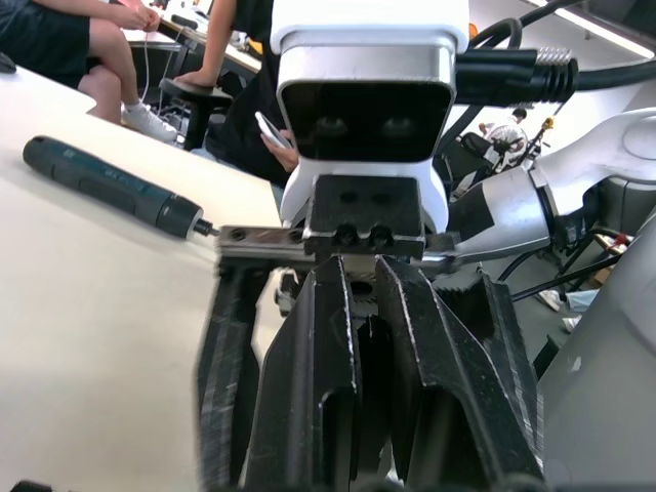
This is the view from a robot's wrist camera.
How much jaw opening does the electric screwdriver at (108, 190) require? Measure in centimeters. 3.6 centimeters
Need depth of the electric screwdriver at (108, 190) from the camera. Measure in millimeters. Roughly 391 millimeters from the viewpoint.
